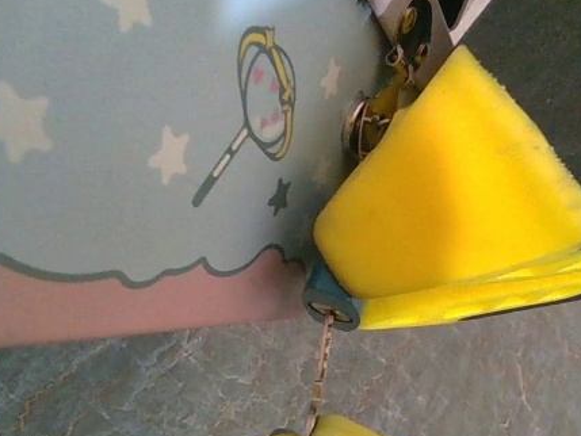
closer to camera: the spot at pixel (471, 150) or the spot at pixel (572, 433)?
That would be the spot at pixel (471, 150).

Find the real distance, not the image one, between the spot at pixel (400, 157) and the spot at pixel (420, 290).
Approximately 2.1cm.

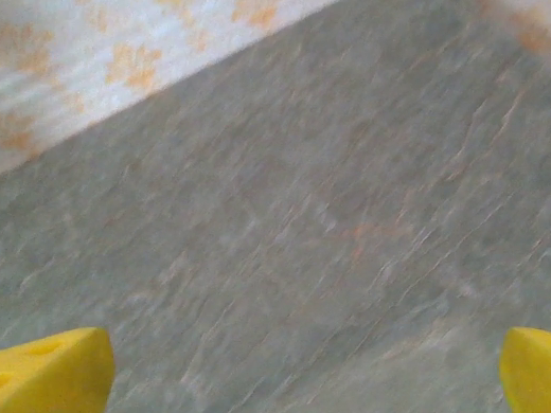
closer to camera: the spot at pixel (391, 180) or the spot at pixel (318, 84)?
That would be the spot at pixel (391, 180).

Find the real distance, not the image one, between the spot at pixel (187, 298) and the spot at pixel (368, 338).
Approximately 13.5cm.

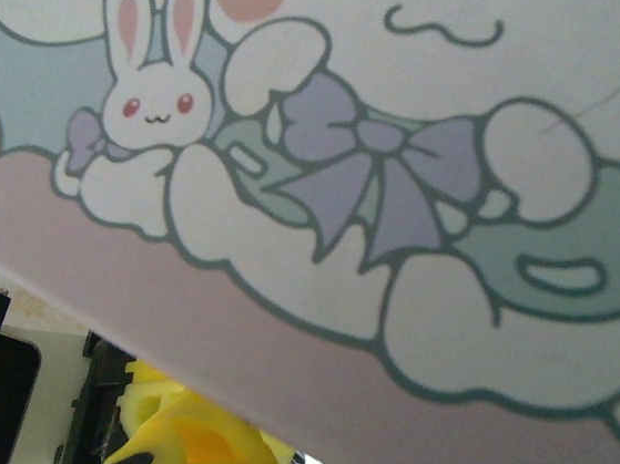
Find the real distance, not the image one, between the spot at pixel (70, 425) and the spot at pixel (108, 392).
Approximately 1.6cm.

